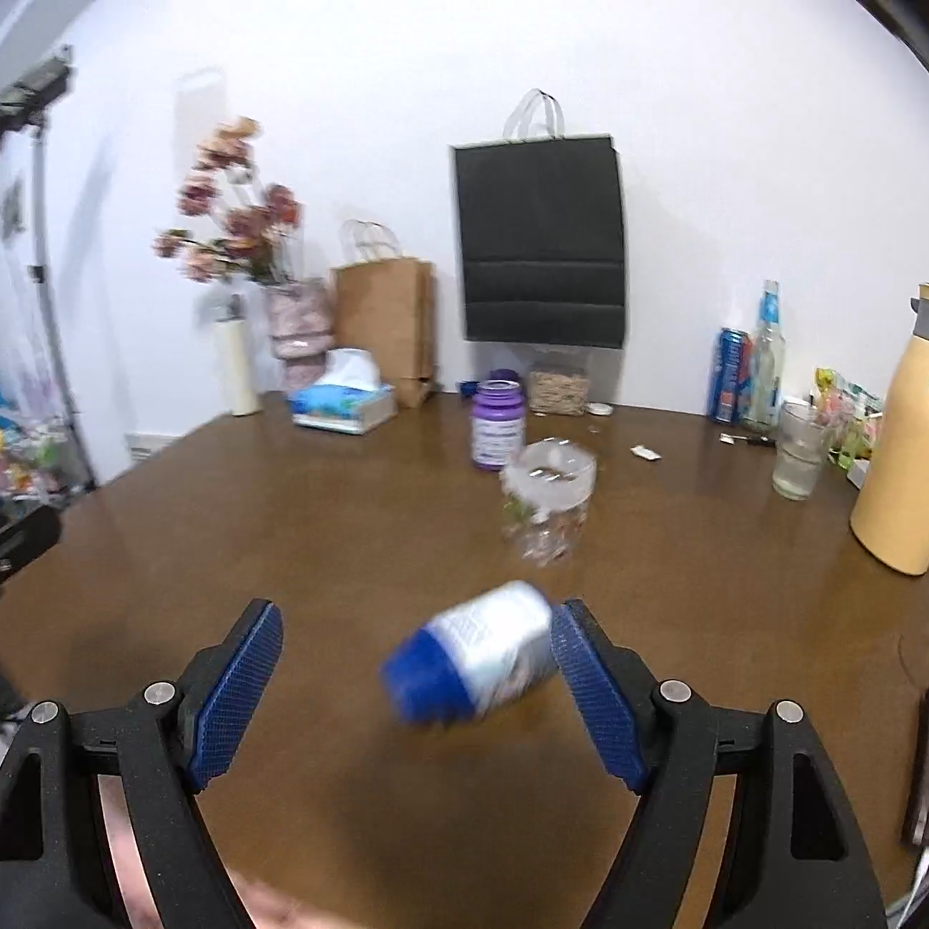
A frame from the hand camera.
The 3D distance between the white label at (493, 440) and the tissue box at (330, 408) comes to 277 mm.
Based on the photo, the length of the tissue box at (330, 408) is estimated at 174 mm.
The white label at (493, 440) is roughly 62 mm across.
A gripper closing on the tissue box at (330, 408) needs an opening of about 70 mm.
